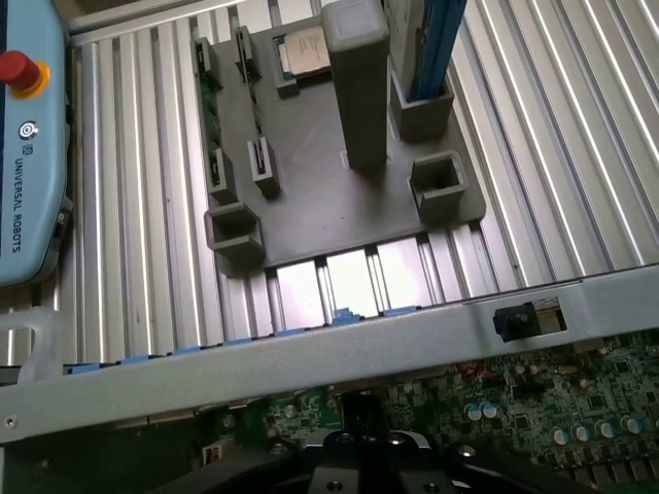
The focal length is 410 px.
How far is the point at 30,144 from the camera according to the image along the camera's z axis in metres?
0.330

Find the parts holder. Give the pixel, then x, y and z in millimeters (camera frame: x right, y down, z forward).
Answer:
(319, 174), at (-7, -62, 325)

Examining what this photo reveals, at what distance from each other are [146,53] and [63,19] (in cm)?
8.7

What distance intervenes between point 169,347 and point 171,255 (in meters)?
0.074

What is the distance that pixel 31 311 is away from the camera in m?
0.179

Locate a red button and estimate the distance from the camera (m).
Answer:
(18, 68), 0.331 m

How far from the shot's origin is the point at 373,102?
240 millimetres

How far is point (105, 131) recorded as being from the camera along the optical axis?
1.229 ft

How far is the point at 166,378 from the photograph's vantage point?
126 millimetres

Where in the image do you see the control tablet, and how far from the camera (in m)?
[31,154], 0.328 m

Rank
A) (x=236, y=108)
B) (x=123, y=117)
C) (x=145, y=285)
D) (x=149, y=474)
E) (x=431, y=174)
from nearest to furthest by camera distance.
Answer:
(x=149, y=474) < (x=431, y=174) < (x=145, y=285) < (x=236, y=108) < (x=123, y=117)

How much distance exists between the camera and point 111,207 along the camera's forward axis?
35.2 cm

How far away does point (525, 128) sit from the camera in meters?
0.321

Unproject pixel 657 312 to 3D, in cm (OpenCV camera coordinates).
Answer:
(9.3, 1.7, 11.3)

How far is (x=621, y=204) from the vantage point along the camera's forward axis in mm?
295

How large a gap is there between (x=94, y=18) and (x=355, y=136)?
12.87 inches

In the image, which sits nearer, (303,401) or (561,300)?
(561,300)

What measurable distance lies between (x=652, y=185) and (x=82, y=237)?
456 millimetres

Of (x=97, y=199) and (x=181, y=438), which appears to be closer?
(x=181, y=438)

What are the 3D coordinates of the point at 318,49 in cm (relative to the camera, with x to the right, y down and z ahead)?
(-0.8, -17.0, 33.9)
